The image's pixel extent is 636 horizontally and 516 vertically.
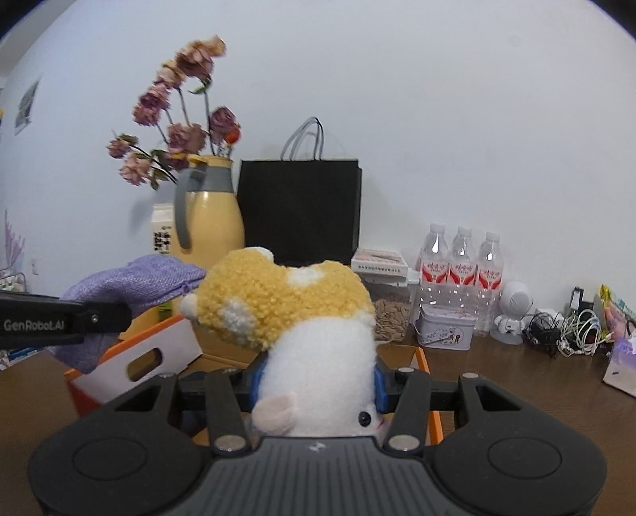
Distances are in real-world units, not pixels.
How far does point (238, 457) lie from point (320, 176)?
0.530m

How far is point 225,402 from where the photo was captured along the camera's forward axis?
7.5cm

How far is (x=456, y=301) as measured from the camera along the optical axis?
0.569m

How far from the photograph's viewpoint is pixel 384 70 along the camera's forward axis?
0.539m

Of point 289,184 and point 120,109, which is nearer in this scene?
point 289,184

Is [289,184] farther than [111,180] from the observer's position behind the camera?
No

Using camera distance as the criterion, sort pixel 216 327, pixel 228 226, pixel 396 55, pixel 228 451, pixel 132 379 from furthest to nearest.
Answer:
pixel 396 55 > pixel 228 226 > pixel 132 379 > pixel 216 327 > pixel 228 451

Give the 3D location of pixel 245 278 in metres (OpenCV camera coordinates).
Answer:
(-0.036, -0.004, 0.142)

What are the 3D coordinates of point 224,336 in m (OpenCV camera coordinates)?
(-0.048, 0.026, 0.144)

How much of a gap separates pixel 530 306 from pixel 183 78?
0.884 metres

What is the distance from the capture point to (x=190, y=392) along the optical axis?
8.6 centimetres

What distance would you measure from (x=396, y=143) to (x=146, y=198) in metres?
0.713

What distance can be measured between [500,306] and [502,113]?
44.8cm

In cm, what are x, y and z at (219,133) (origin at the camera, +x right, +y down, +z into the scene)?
(-18.4, -28.6, 47.7)

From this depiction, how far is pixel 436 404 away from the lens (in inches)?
3.52

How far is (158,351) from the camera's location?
33.1 centimetres

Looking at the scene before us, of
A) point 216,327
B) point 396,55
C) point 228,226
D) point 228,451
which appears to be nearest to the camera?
point 228,451

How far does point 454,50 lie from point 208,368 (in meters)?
0.844

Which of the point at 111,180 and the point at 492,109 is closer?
the point at 492,109

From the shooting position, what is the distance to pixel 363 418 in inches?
3.80

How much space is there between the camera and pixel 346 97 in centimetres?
57.6

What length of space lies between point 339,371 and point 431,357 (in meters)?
0.429

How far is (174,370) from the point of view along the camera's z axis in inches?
13.82
